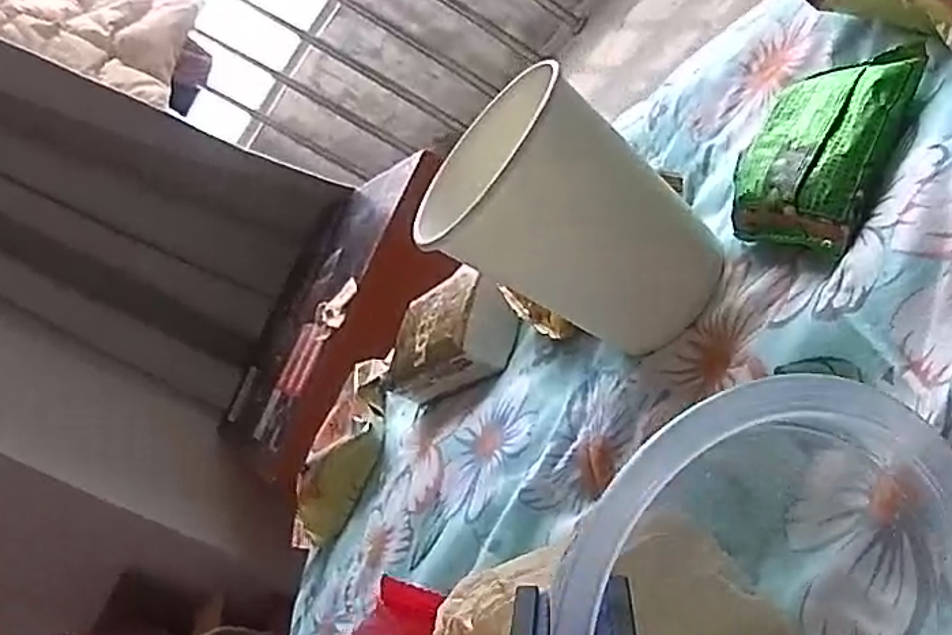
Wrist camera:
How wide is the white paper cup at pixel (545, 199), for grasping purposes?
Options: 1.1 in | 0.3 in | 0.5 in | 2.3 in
2.3 in
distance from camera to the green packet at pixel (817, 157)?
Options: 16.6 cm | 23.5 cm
23.5 cm
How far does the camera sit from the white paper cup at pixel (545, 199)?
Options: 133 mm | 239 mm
239 mm
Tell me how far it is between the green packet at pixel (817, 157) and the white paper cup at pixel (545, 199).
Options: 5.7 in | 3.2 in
3.2 in
